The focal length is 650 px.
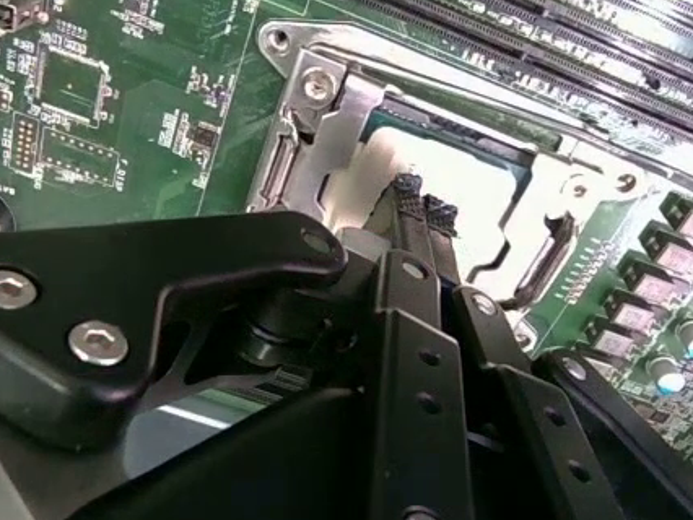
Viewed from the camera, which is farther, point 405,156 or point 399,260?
point 405,156

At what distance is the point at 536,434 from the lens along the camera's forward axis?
0.281ft

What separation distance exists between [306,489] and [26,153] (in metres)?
0.140

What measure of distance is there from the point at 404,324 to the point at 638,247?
0.106 meters

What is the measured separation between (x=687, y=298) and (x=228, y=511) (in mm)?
161

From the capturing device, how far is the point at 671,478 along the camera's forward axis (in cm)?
9.6

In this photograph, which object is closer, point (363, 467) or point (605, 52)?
point (363, 467)

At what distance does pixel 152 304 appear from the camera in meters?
0.080

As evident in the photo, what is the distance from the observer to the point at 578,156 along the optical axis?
16.0cm

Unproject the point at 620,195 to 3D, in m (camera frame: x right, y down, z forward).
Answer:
(0.071, -0.017, 0.165)

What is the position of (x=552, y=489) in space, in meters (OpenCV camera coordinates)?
(0.025, 0.028, 0.077)

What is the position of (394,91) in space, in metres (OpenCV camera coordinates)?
(0.011, -0.039, 0.152)

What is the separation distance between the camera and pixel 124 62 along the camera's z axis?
0.158 meters

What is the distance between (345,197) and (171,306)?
87 millimetres

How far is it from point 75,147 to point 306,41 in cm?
6.8

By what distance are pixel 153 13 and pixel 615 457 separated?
0.135 meters

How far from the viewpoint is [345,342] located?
11.3cm

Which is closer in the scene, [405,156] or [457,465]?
[457,465]

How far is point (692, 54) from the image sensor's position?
0.145 m

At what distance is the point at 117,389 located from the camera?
67mm

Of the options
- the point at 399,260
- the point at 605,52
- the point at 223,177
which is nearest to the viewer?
the point at 399,260

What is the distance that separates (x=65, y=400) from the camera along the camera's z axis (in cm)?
6.5

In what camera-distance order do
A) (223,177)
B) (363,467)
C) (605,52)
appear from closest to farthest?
(363,467), (605,52), (223,177)
